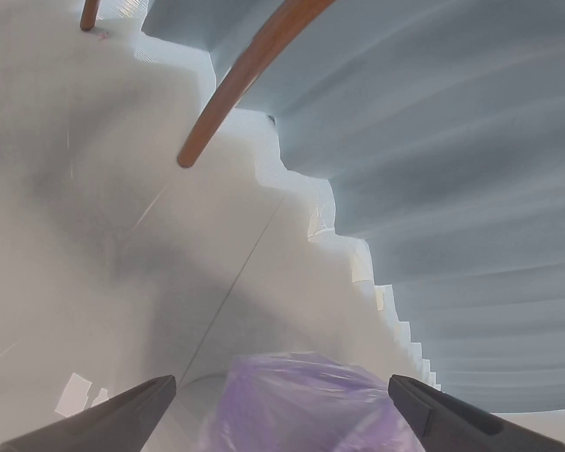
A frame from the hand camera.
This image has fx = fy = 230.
pixel (247, 188) depth from viewpoint (inches): 16
direct distance pixel (247, 188)–pixel (295, 256) (inches): 6
distance from camera to pixel (265, 333) (inches): 14
greater camera distance (pixel (336, 243), pixel (177, 135)): pixel (336, 243)
pixel (365, 194) observed depth (inches): 18
range to pixel (295, 256) (inches): 17
pixel (483, 218) observed depth (inches): 15
distance from pixel (177, 135) to pixel (336, 243) (inches): 16
